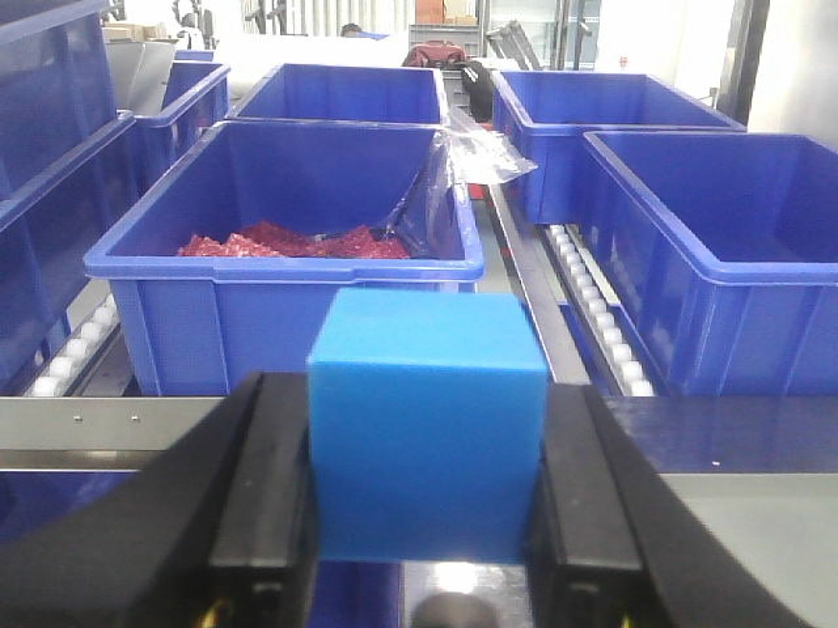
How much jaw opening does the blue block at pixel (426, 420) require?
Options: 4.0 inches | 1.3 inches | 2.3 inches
1.3 inches
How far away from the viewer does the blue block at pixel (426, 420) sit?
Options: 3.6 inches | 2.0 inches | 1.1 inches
3.6 inches
